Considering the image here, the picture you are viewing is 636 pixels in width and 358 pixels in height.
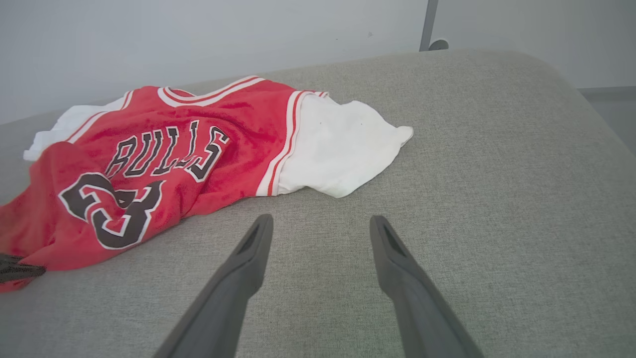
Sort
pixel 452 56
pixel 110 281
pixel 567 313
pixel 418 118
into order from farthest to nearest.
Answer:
pixel 452 56 → pixel 418 118 → pixel 110 281 → pixel 567 313

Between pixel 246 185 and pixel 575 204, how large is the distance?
0.919ft

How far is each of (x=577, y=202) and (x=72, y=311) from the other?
1.429 ft

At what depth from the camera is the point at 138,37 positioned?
448mm

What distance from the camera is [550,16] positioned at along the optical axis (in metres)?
0.452

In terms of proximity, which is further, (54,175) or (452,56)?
(452,56)

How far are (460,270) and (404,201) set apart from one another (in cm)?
6.4

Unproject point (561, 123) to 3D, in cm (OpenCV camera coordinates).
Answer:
(25.3, -5.7, 24.3)

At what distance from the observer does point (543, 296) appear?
163 millimetres

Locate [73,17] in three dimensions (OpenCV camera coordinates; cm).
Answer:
(-43.6, -28.9, 41.3)

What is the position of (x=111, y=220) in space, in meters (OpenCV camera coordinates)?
(-0.165, 0.034, 0.194)

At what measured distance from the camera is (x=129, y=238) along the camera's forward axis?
199mm

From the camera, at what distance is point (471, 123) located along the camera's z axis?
251mm

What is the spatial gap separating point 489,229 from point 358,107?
6.08 inches

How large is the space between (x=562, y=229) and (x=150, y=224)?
33.0 cm

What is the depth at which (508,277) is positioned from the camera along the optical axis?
171 mm

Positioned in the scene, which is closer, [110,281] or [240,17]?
[110,281]

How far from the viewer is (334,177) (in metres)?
0.212

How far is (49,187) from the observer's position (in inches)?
8.47

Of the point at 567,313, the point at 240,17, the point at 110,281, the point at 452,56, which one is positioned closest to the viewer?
the point at 567,313

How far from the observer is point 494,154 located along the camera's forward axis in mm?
227

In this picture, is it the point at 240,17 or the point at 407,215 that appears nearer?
the point at 407,215

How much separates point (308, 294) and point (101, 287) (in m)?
0.180
